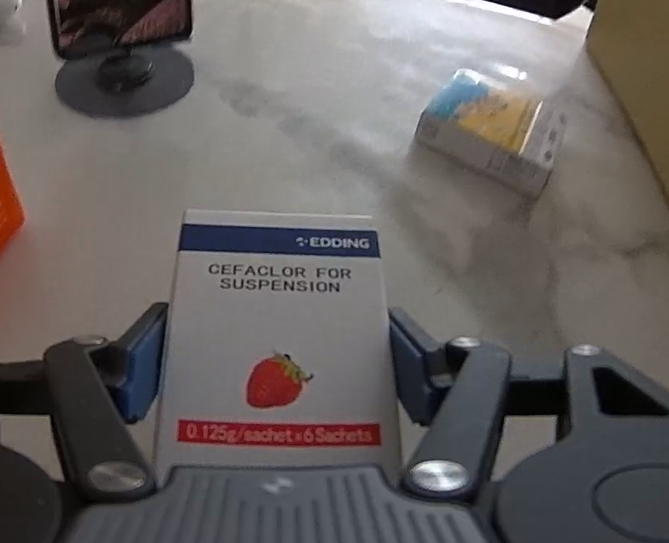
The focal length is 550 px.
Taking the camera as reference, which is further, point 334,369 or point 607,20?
point 607,20

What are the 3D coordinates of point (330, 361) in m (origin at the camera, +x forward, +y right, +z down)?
(0.122, -0.001, 0.020)

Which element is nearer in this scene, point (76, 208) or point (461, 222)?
point (76, 208)

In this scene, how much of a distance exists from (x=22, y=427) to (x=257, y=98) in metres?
0.224

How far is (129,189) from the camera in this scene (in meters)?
0.248

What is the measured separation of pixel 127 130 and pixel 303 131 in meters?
0.097

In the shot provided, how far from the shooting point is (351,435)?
11.2 cm

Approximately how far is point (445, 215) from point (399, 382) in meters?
0.167

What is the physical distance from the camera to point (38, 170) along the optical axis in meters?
0.243

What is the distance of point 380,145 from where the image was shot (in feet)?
0.987

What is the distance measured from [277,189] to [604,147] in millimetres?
232

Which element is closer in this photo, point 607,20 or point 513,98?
point 513,98

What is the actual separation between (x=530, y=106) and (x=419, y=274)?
0.146m

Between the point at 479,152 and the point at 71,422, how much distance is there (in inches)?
10.36

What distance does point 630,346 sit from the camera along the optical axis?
9.38 inches

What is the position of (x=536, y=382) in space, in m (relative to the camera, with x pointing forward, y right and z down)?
(0.096, 0.037, 0.021)

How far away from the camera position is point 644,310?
25.4 centimetres

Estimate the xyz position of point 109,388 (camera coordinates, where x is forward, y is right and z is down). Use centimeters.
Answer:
(9.6, -4.1, 2.3)

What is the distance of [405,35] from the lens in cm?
39.2

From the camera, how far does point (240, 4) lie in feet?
1.270

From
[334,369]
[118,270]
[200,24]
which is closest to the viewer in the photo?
[334,369]

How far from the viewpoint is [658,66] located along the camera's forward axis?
322 millimetres

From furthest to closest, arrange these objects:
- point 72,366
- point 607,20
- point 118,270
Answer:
1. point 607,20
2. point 118,270
3. point 72,366
